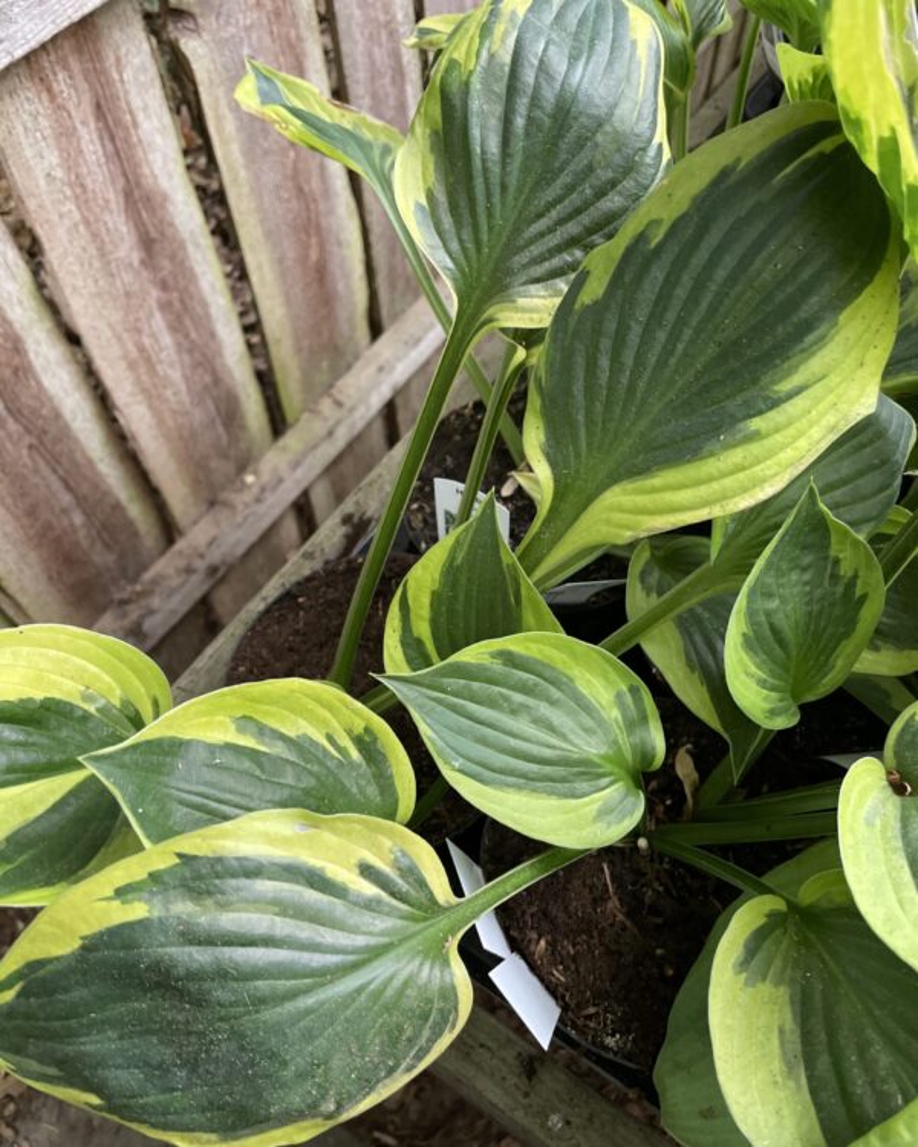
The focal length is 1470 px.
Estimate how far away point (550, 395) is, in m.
0.736
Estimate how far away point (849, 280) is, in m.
0.632
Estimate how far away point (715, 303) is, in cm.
66.9
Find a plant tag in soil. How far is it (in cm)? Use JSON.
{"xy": [510, 964], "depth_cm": 79.1}
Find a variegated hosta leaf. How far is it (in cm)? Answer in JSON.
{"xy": [712, 343], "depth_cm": 67.4}
